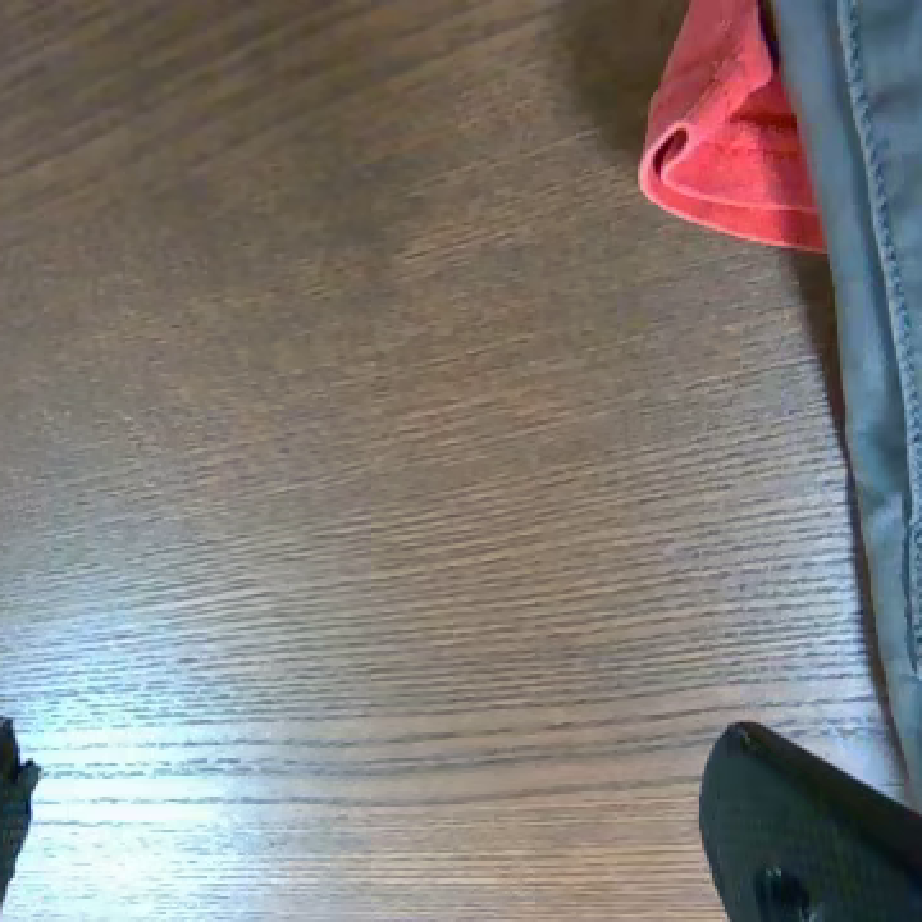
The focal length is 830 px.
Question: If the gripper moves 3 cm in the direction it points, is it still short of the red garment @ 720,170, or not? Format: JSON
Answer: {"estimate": true}

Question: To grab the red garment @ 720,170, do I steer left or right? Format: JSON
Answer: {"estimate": "right"}

